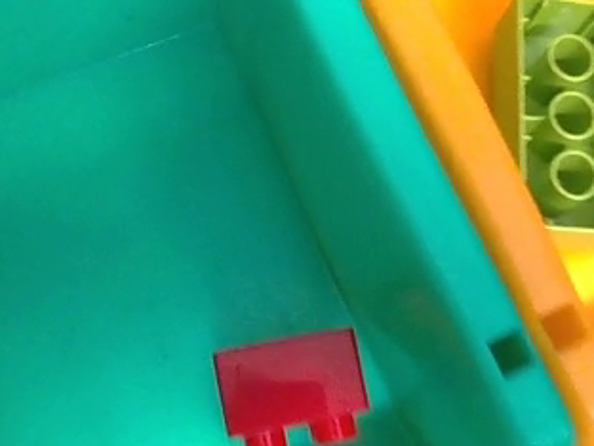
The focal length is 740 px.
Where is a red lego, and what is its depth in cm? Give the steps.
Pixel: (292, 393)
Edge pixels: (221, 407), (363, 381)
Size in pixels = √((363 - 221)² + (407 - 381)²) = 144 px
Real size ≈ 3.1 cm
Distance = focal length × real size / size in pixels = 740 × 3.1 / 144 = 15.9 cm
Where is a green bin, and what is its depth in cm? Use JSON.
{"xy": [39, 161], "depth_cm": 19.2}
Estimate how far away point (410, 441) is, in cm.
19.4
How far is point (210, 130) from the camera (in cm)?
19.9
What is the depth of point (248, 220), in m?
0.197
